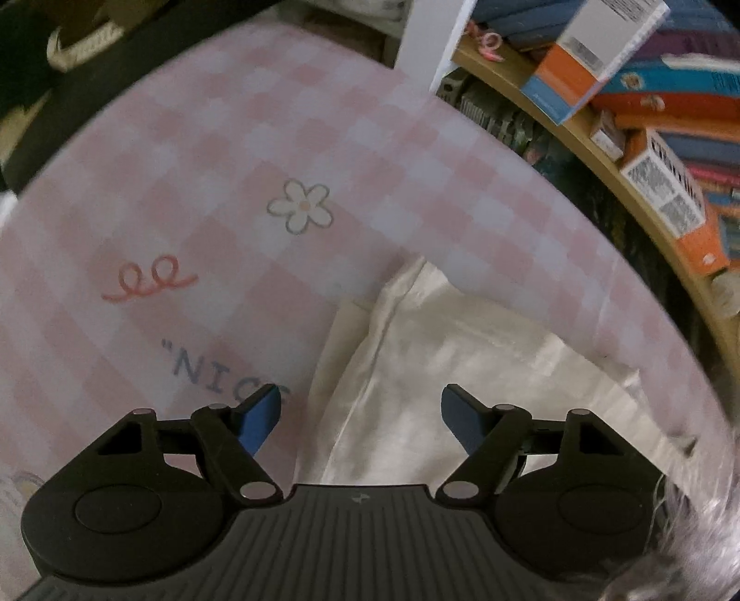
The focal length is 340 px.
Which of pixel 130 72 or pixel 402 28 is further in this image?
pixel 402 28

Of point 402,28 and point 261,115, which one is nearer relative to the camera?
point 261,115

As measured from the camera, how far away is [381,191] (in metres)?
0.209

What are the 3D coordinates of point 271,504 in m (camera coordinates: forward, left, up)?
(0.054, 0.016, -0.036)

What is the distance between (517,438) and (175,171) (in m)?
0.233

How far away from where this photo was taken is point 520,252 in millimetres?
213

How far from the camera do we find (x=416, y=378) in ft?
0.593

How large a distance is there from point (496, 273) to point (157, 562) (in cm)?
21.6

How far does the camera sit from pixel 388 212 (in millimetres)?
205

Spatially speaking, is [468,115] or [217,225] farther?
[468,115]

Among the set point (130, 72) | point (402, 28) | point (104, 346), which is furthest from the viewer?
point (402, 28)

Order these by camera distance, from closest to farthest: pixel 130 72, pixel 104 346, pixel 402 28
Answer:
1. pixel 104 346
2. pixel 130 72
3. pixel 402 28

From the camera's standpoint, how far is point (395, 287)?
0.182m

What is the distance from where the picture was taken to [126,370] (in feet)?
0.522

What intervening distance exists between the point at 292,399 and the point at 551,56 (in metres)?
0.279

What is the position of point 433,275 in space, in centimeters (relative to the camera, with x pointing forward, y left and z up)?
(18.9, -4.2, 1.9)

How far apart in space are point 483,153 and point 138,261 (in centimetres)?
25.0

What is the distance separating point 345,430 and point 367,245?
103 millimetres

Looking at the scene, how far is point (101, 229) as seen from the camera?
0.576ft

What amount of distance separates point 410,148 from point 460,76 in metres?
0.164

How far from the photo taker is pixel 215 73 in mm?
220

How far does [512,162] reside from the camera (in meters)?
0.235

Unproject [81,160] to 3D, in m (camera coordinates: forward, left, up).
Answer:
(0.184, 0.213, 0.114)
